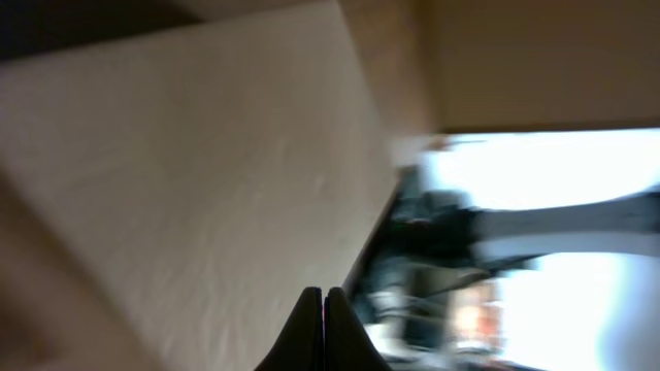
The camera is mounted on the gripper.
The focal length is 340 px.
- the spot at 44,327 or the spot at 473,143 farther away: the spot at 473,143
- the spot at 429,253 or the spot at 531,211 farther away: the spot at 429,253
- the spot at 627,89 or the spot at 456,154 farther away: the spot at 456,154
